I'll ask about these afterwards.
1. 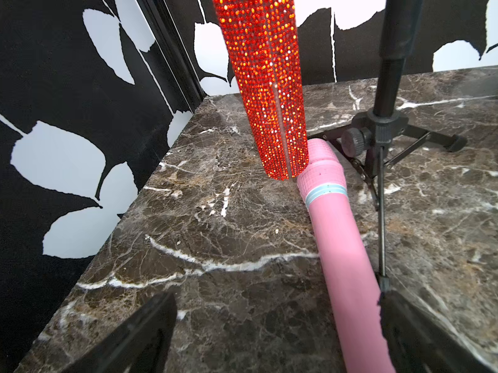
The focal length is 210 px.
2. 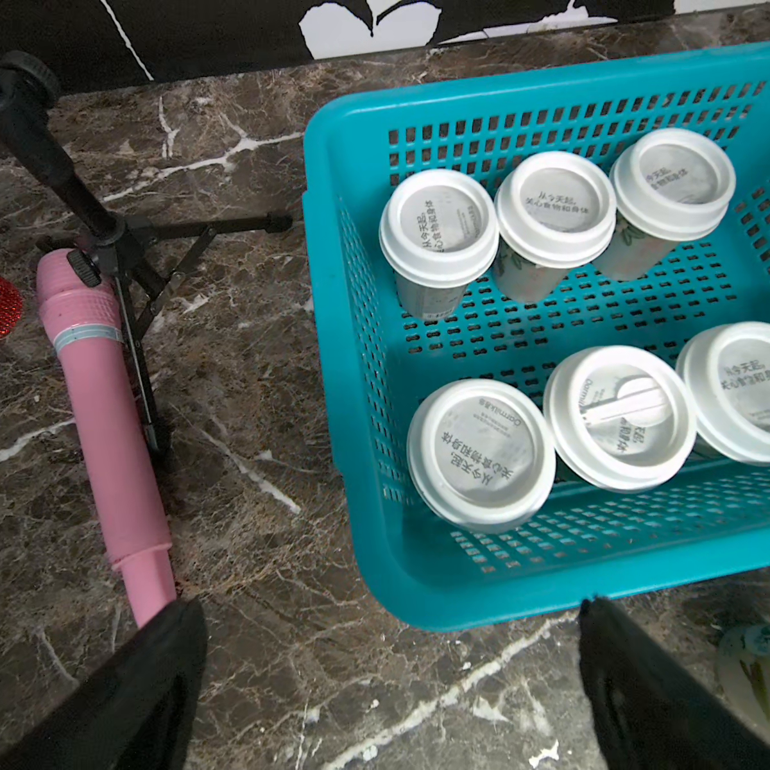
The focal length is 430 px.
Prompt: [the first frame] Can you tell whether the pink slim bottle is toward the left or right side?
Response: right

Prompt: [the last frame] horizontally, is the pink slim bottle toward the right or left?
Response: left

